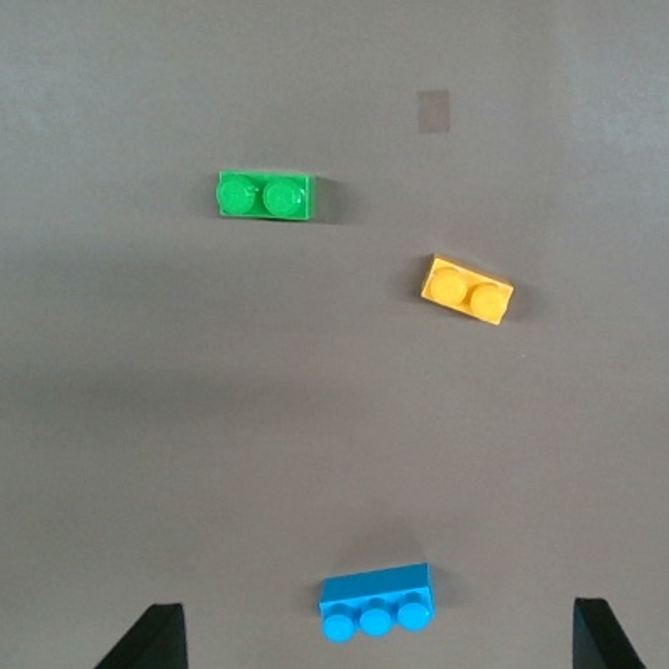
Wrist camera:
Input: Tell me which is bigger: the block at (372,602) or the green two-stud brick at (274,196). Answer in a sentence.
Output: Between the block at (372,602) and the green two-stud brick at (274,196), the physically larger object is the block.
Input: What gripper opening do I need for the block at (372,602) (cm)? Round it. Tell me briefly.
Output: For the block at (372,602), the width is 6 cm.
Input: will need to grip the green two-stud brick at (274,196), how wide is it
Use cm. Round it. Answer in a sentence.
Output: To fit around the green two-stud brick at (274,196), the fingers should spread 3 cm.
